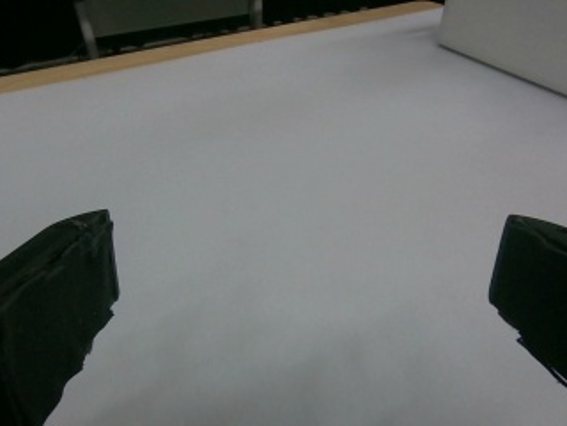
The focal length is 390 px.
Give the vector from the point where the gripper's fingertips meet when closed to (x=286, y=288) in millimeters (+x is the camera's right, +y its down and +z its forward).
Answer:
(-4, 30, 80)

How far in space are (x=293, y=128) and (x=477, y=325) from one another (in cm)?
19.2

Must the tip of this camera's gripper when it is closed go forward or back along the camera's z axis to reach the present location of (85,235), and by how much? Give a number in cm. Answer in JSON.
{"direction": "back", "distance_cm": 3.9}

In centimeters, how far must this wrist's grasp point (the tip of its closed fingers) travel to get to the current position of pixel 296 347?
7.7

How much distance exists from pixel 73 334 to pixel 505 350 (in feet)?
0.585

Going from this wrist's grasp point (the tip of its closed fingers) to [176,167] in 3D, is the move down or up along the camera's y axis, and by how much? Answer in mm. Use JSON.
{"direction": "up", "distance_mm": 39}

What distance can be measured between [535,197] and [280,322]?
193mm

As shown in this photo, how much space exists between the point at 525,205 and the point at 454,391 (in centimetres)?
14.6

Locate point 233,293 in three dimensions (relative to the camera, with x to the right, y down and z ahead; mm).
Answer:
(-25, 40, 190)

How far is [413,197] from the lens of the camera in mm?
251

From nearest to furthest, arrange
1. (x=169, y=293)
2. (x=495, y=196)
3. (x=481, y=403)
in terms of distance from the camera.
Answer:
(x=481, y=403) < (x=169, y=293) < (x=495, y=196)

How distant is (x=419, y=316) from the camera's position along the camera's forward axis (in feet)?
0.610

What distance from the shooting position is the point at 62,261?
67 mm

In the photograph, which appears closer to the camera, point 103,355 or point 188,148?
point 103,355

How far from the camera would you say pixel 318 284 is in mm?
197

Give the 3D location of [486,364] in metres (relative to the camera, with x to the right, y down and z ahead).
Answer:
(0.088, 0.066, 0.170)

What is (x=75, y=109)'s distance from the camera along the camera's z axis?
31.9cm

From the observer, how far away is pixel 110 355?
163 mm

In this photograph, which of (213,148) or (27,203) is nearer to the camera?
(27,203)

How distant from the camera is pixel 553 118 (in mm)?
339

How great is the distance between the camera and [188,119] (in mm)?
313

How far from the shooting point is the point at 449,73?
401mm

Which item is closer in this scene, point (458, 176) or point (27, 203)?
point (27, 203)

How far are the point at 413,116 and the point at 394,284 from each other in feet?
0.611

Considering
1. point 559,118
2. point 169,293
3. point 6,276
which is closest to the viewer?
point 6,276

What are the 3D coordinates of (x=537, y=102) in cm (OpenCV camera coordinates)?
(23.3, -10.2, 36.0)

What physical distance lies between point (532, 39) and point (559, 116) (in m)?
0.085
